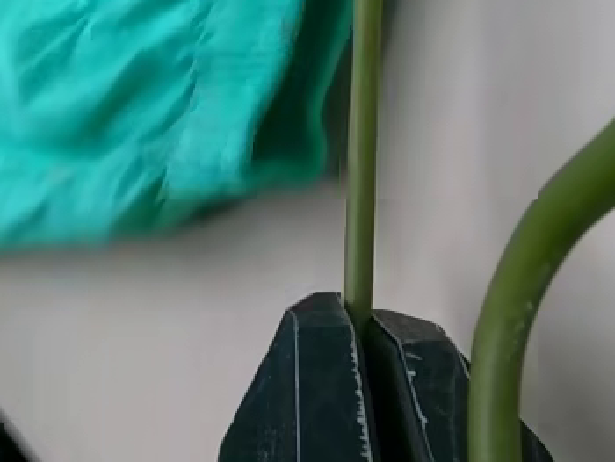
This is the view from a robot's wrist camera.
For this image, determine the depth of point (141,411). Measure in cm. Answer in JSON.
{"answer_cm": 18.0}
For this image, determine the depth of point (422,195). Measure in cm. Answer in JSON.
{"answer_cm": 13.7}
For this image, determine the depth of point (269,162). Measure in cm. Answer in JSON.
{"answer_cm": 14.0}
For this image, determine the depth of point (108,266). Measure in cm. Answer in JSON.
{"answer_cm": 19.2}
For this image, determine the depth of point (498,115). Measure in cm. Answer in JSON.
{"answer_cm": 13.1}
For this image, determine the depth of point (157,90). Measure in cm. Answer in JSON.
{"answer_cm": 15.4}
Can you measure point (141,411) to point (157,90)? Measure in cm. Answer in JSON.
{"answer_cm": 8.4}
